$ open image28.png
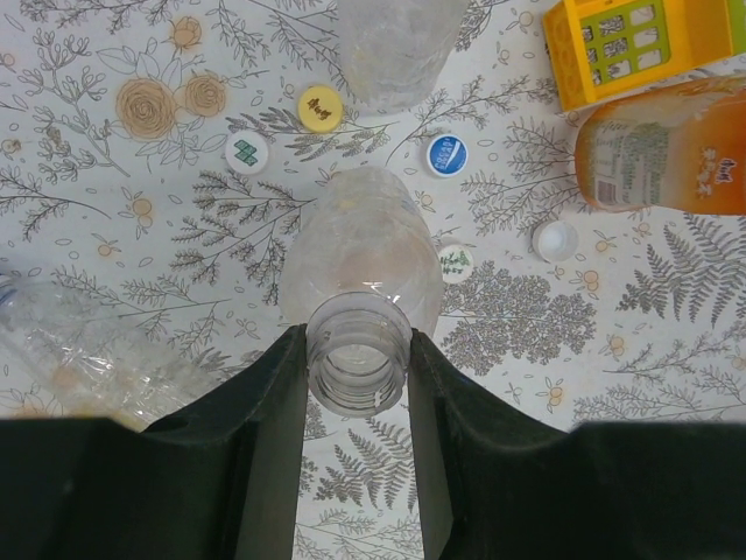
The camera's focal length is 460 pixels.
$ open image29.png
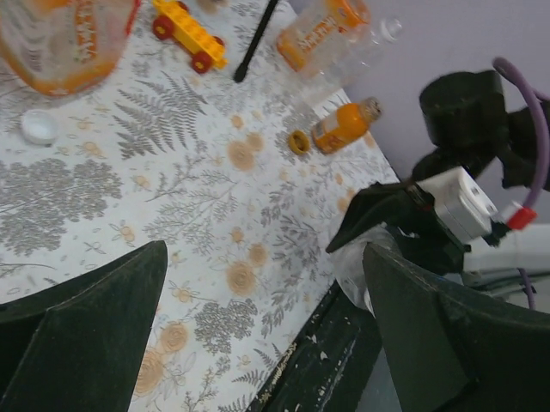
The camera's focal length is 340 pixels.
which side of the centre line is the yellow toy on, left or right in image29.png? left
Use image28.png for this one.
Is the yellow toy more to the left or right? right
